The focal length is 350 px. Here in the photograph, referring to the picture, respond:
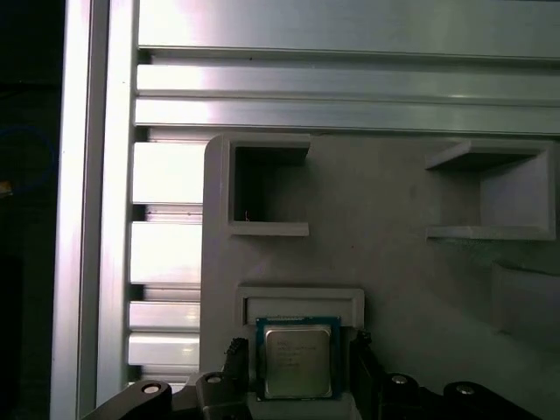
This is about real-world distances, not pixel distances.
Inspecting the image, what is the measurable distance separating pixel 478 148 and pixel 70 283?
19.5cm

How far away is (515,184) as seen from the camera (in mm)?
144

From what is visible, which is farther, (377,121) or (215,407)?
(377,121)

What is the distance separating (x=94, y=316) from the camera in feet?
0.573

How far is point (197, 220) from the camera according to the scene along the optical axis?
17.6 cm

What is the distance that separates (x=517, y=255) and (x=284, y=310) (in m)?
0.118

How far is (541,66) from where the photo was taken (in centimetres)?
18.2

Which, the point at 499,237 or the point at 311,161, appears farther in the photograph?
the point at 311,161

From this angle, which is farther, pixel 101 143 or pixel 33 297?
pixel 33 297

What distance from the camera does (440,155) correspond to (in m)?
0.155

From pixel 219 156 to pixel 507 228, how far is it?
0.127m

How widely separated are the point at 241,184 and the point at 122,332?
0.324 feet

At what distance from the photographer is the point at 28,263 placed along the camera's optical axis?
3.343ft

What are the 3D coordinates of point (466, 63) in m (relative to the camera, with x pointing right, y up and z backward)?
(0.099, 0.080, -0.181)

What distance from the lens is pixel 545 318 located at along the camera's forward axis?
0.454 feet

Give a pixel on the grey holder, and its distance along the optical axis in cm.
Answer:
(394, 227), 16.8 cm

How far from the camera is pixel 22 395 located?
1009 millimetres

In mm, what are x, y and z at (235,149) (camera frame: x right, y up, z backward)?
(-16, 25, -131)
